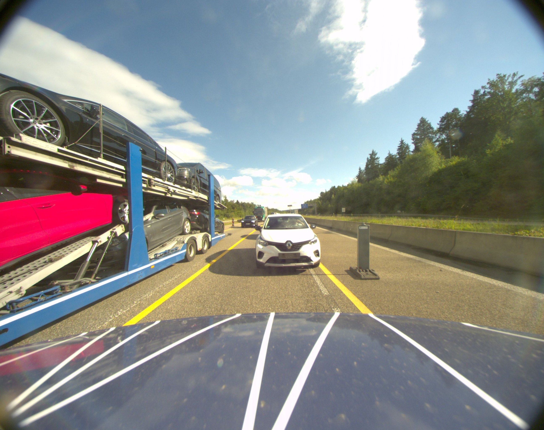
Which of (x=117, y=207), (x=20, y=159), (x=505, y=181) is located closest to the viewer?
(x=20, y=159)

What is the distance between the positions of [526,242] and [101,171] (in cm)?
940

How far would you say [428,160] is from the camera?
1368 inches

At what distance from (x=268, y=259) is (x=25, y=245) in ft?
13.1

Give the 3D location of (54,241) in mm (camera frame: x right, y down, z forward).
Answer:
(-3428, 385, 2995)

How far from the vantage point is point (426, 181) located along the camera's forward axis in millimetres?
35410

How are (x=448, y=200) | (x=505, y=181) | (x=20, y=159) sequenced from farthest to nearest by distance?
1. (x=448, y=200)
2. (x=505, y=181)
3. (x=20, y=159)

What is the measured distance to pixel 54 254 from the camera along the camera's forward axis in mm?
2967

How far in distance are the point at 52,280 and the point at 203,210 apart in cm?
710

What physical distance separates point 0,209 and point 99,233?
4.46ft

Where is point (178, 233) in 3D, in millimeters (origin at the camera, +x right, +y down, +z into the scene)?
(-3242, 548, 6512)

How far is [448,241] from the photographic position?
6511 mm

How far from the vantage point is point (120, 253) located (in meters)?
4.18

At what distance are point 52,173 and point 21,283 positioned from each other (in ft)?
5.23

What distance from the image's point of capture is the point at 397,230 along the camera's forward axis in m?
9.31

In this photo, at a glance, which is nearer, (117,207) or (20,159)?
(20,159)

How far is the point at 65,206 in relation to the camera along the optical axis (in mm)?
3192

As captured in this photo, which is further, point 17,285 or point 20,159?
point 17,285

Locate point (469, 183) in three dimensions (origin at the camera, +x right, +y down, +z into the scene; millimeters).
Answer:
(28469, -4870, 27692)

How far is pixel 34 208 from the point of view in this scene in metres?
2.77

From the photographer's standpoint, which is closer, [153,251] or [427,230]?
[153,251]

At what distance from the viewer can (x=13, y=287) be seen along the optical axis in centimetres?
267

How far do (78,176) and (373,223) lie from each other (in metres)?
13.0
